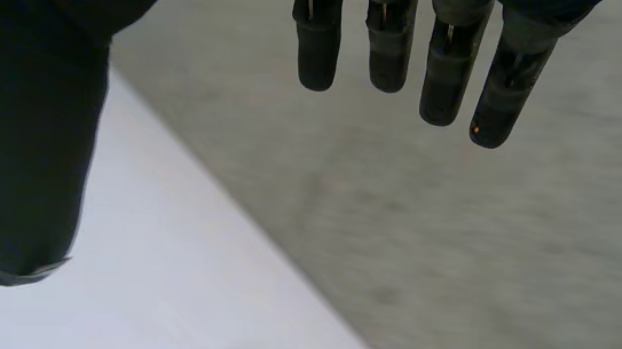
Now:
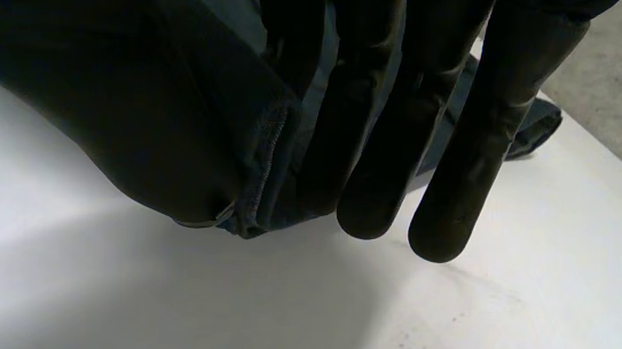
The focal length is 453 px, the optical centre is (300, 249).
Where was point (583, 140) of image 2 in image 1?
[336, 347]
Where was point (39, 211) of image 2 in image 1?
out of view
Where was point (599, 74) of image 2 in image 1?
[354, 285]
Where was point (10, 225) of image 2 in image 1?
out of view
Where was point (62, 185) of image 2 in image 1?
out of view
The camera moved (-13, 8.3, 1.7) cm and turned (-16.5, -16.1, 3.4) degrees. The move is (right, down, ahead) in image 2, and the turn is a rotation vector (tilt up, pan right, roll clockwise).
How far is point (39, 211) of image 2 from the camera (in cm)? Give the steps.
Match in image 1: out of view, so can't triangulate
Depth: about 13.2 cm
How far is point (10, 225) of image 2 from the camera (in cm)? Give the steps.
Match in image 1: out of view, so can't triangulate
Depth: about 12.5 cm
